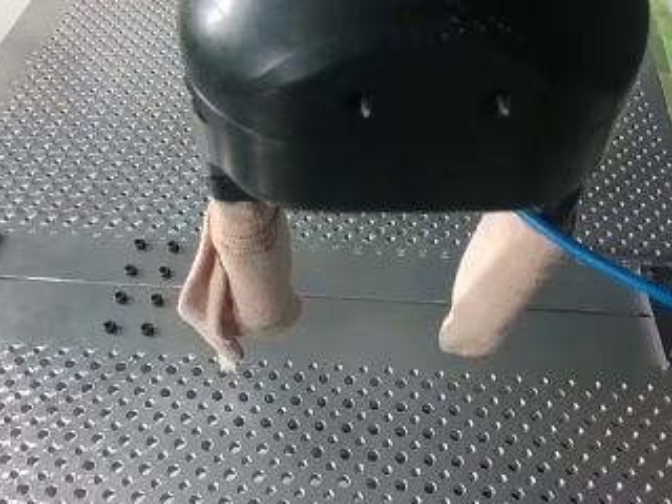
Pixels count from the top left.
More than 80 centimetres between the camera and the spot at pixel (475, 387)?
No.

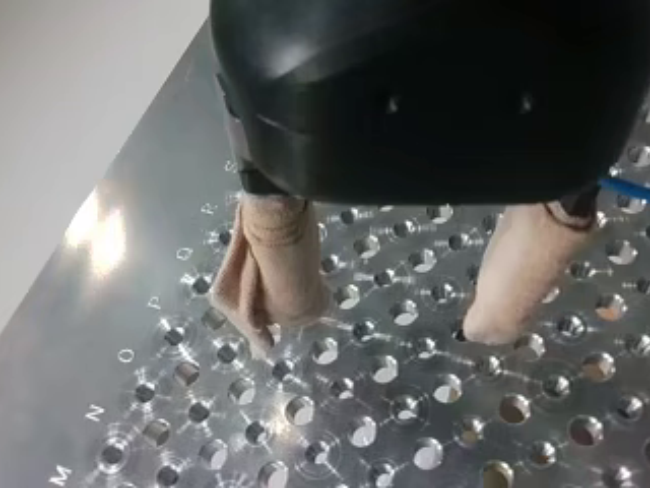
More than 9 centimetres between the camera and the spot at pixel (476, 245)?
Yes.

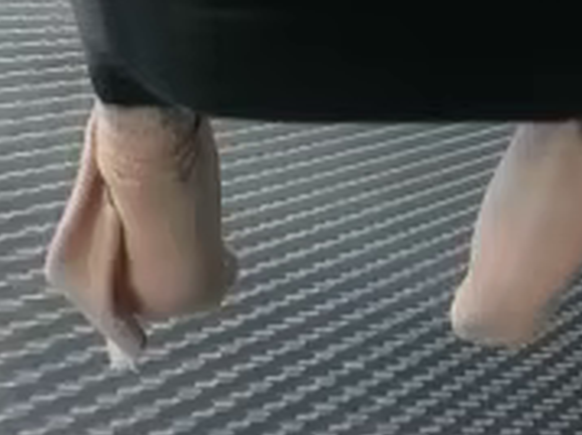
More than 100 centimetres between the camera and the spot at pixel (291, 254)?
No.

